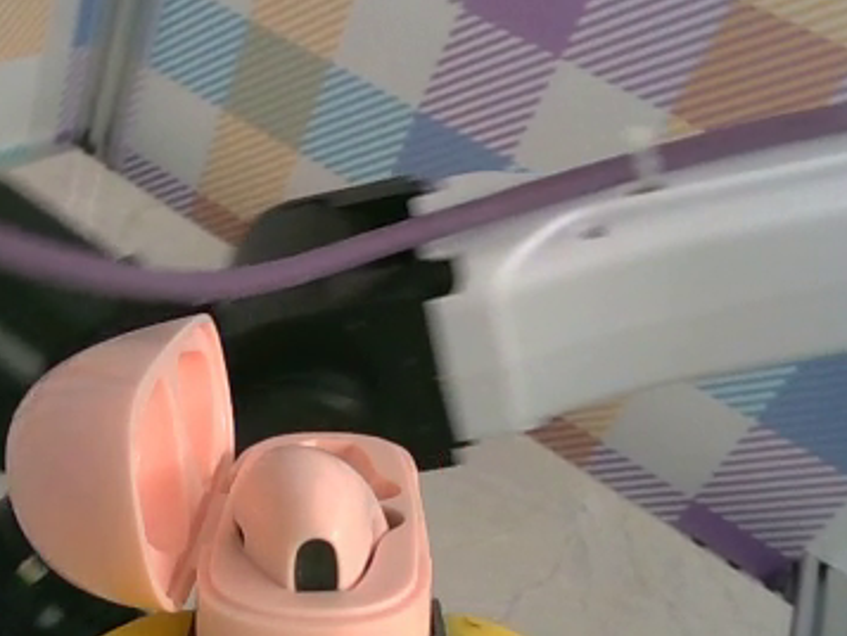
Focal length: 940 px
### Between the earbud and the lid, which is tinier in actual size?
the earbud

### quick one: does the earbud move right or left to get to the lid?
left

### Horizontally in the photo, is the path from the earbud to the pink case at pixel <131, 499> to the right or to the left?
left

